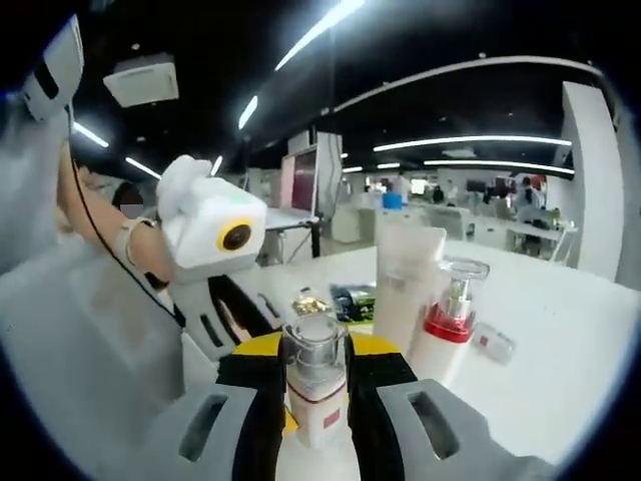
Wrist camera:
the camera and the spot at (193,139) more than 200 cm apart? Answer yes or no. yes
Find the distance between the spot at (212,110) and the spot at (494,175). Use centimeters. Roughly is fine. 577
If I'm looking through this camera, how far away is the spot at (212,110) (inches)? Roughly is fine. 109
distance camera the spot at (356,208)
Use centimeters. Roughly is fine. 368
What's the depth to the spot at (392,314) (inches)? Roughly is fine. 6
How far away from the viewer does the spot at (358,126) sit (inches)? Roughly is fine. 164
